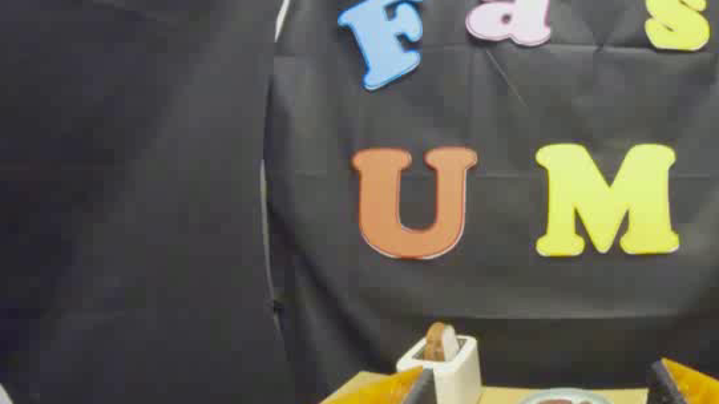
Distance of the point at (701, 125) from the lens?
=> That's 79.8 cm.
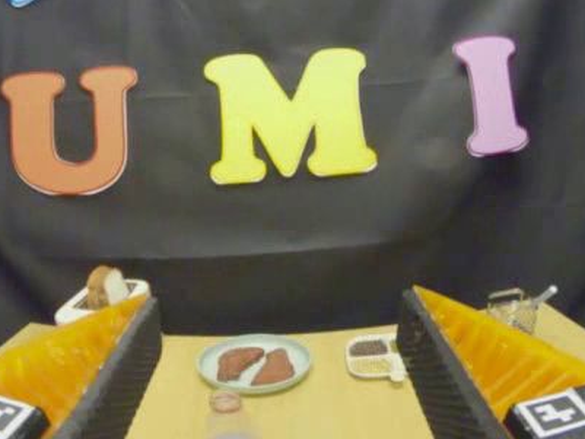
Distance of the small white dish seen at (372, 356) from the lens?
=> That's 82.7 cm.
